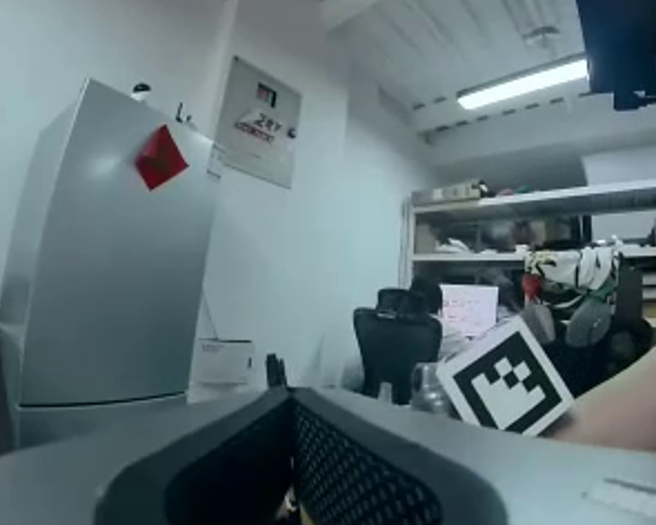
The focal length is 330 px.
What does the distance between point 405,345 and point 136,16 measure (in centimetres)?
217.8

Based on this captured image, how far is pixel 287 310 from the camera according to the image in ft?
5.710

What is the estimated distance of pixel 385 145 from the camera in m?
2.831

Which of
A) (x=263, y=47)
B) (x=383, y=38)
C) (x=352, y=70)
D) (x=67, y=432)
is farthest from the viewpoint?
(x=352, y=70)

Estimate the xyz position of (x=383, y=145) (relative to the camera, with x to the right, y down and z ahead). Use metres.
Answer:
(0.495, -1.007, 2.799)

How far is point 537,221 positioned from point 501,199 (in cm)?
35.1

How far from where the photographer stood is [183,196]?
3.093ft

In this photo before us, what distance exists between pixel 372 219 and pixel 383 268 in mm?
421

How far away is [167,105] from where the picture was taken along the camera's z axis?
1428mm

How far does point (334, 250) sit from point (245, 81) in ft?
3.527

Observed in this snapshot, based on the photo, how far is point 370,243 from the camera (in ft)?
8.593

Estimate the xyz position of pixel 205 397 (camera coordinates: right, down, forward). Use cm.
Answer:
(-53.0, 60.8, 139.0)

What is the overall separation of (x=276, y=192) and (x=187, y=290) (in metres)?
0.838

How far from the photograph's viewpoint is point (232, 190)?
58.05 inches

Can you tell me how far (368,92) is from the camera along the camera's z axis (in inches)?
104.58

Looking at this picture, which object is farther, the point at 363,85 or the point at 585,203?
the point at 363,85

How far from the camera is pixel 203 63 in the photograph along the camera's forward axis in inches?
61.25

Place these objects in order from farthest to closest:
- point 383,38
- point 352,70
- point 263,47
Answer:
point 352,70, point 383,38, point 263,47

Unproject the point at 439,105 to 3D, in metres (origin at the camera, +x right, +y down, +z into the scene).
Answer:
(1.114, -1.511, 3.023)

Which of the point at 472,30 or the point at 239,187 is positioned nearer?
the point at 239,187

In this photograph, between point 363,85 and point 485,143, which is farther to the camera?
point 485,143

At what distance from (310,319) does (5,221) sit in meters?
1.533

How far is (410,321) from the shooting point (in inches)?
66.76
